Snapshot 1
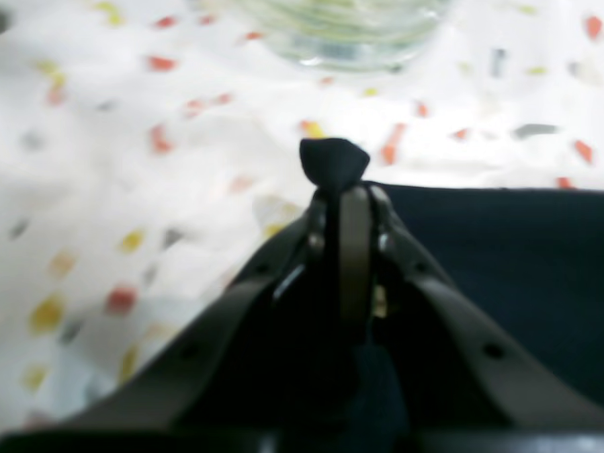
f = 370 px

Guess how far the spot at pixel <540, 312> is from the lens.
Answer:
14.1 centimetres
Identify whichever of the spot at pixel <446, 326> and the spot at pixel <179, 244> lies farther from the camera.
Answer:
the spot at pixel <179, 244>
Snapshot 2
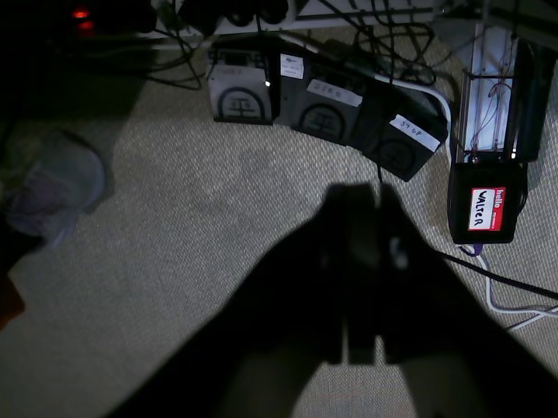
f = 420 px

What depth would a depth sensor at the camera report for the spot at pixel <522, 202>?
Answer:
58.5 centimetres
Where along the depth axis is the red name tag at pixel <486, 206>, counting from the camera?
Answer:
58.6 centimetres
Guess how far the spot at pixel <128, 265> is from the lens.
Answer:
90.5 centimetres
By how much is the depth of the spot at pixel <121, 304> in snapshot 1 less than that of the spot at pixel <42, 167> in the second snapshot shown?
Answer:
59.5 centimetres
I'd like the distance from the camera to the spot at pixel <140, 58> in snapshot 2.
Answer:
69.1 centimetres
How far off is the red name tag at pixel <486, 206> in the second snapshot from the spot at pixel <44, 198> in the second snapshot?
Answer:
68.0 centimetres
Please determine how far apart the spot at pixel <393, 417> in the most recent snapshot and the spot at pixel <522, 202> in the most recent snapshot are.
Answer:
69.2 centimetres
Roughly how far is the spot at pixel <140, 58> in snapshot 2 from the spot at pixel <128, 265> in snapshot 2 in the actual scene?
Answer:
41.1 centimetres
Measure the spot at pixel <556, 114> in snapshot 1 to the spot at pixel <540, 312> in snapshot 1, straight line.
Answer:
9.0 centimetres
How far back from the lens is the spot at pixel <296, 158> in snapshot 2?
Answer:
71.9 centimetres
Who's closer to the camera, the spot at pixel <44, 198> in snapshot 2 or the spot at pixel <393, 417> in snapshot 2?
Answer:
the spot at pixel <44, 198> in snapshot 2
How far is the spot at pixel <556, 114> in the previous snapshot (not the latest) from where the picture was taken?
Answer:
15.4 centimetres
